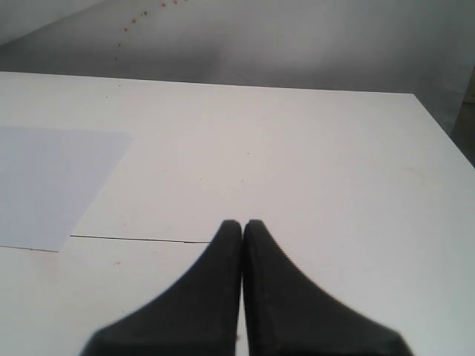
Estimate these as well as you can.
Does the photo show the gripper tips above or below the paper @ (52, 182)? below
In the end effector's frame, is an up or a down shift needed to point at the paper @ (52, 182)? down
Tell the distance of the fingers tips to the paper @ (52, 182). 0.362 m
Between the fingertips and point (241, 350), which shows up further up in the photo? the fingertips
